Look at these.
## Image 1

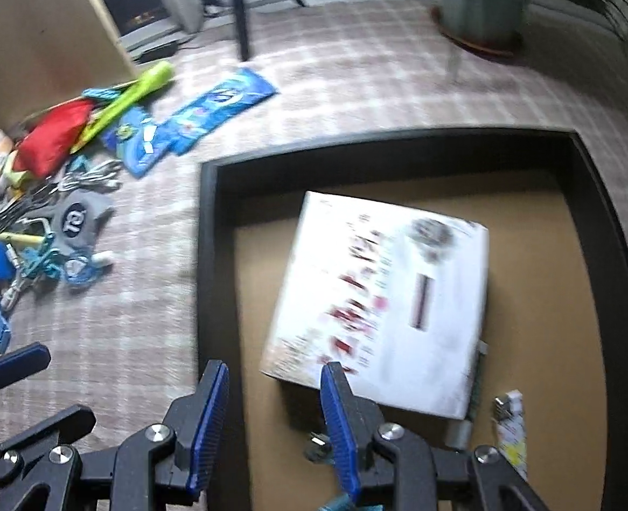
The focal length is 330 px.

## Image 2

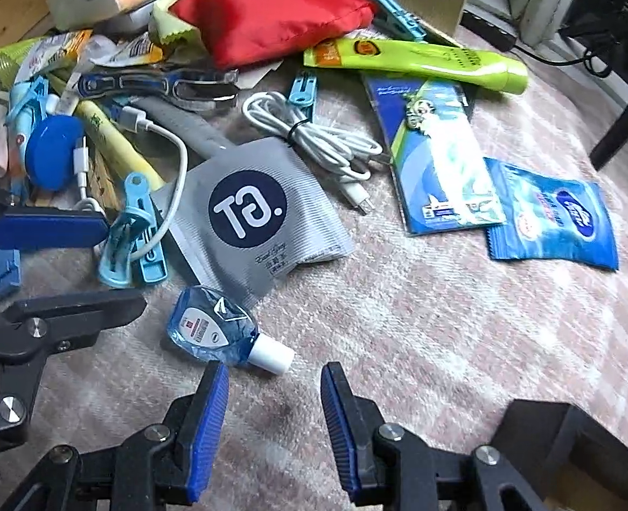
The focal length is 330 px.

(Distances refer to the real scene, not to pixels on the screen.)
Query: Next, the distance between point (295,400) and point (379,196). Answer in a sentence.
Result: Point (295,400) and point (379,196) are 10.4 centimetres apart.
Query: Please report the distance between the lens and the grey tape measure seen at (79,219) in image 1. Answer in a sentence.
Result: Seen from the camera, the grey tape measure seen at (79,219) in image 1 lies at a depth of 25.6 centimetres.
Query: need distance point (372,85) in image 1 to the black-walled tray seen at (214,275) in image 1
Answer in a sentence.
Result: The straight-line distance between point (372,85) in image 1 and the black-walled tray seen at (214,275) in image 1 is 22.1 centimetres.
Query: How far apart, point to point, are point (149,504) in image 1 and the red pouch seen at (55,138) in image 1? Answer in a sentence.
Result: The estimated distance from the red pouch seen at (55,138) in image 1 to point (149,504) in image 1 is 38.6 centimetres.
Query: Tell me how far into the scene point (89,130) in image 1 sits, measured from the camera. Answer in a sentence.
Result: The depth of point (89,130) in image 1 is 29.1 centimetres.
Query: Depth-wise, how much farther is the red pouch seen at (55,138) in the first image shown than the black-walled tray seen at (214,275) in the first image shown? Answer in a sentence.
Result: The depth of the red pouch seen at (55,138) in the first image shown exceeds that of the black-walled tray seen at (214,275) in the first image shown by 8.0 centimetres.
